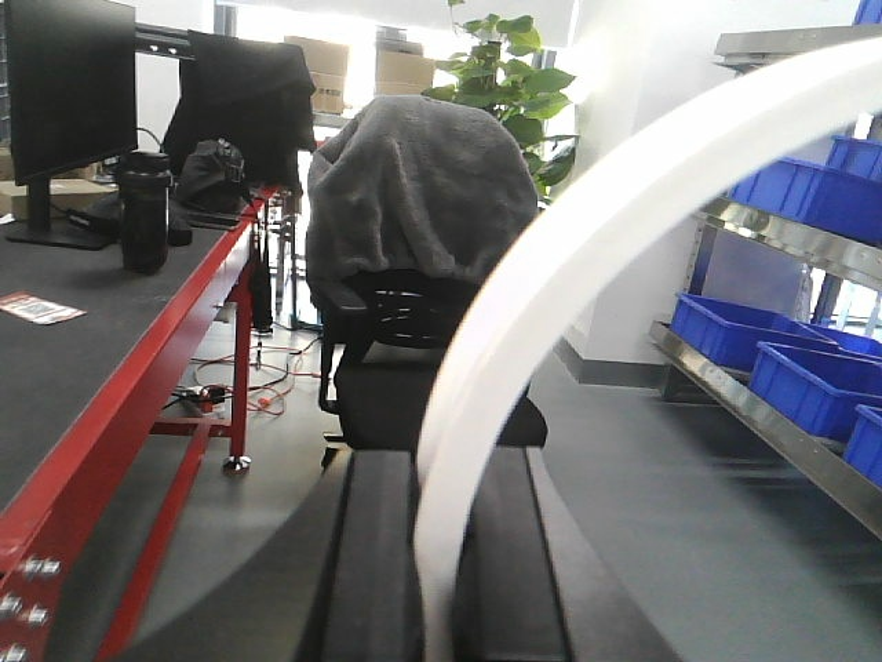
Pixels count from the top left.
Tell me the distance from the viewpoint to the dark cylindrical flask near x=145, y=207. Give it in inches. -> 46.1 in
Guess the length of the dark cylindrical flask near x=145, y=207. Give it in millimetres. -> 210 mm
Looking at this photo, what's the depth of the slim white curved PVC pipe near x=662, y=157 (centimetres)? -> 7.7 cm
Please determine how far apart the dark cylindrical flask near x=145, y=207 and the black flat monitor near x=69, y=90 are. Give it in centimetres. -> 27.9 cm
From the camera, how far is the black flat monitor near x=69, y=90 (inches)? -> 48.6 in
